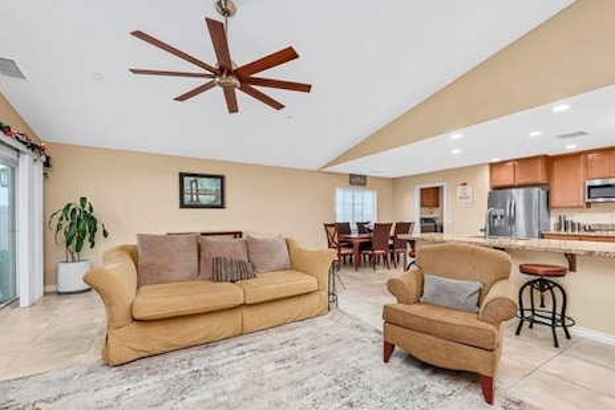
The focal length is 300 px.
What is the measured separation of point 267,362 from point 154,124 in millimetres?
3694

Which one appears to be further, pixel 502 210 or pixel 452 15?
pixel 502 210

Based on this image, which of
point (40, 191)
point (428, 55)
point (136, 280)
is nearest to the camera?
point (136, 280)

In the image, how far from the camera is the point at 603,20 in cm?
261

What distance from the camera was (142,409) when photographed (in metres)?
1.80

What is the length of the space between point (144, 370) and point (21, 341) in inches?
58.0

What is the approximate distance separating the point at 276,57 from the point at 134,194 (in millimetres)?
4137

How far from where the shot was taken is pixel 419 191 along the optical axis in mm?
7662

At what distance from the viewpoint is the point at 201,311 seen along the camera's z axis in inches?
102

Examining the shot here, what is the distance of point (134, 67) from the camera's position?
10.8 feet

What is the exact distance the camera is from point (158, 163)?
214 inches

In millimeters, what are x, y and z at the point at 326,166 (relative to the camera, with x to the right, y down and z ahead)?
(440, -840, 6750)

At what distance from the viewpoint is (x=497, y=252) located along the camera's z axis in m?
2.33

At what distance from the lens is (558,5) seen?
112 inches

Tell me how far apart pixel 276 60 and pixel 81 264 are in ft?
14.0

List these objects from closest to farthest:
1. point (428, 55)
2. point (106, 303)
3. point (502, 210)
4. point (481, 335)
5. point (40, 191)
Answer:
1. point (481, 335)
2. point (106, 303)
3. point (428, 55)
4. point (40, 191)
5. point (502, 210)

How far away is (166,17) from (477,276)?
3.41m

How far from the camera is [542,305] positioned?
284 cm

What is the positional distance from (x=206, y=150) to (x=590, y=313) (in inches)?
220

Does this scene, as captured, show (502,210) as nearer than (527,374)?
No

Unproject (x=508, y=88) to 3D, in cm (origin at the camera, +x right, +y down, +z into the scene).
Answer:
(222, -128, 329)

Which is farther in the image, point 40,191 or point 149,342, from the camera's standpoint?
point 40,191

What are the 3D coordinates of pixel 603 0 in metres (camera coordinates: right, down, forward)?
(2.61, -1.79, 2.62)
